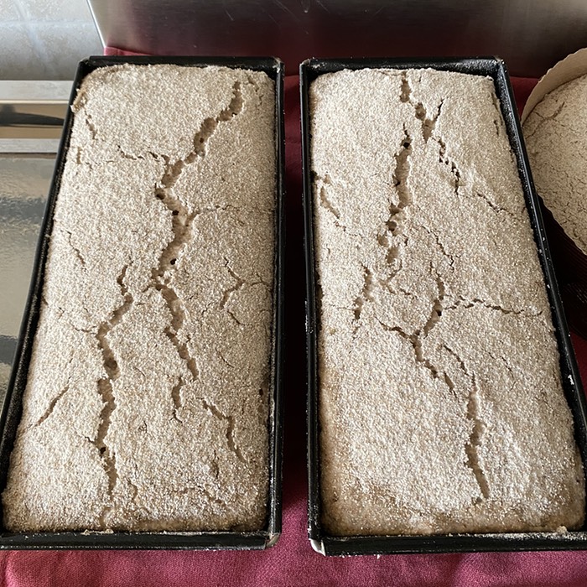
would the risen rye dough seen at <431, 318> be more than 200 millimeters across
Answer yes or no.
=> no
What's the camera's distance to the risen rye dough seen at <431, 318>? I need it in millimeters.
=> 495 millimeters
